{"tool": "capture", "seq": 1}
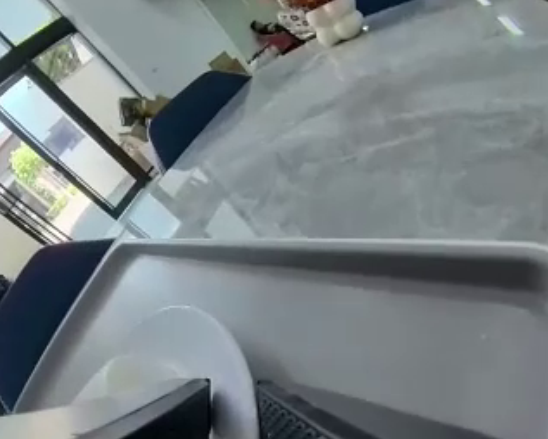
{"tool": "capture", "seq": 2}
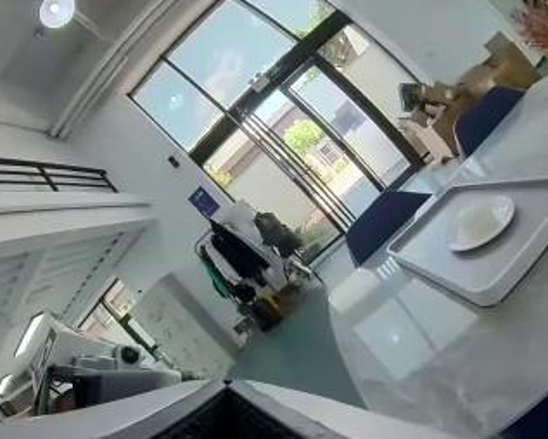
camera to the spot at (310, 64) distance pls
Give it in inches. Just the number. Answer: 153.6
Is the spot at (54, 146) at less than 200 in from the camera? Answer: yes
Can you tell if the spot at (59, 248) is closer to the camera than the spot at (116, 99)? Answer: yes
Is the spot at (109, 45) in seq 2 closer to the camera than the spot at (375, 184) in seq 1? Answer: no
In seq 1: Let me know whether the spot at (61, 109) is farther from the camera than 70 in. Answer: yes
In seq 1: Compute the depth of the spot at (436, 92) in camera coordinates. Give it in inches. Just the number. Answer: 8.2
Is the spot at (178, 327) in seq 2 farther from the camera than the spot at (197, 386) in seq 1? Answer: yes
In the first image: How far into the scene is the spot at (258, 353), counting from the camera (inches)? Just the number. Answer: 4.5
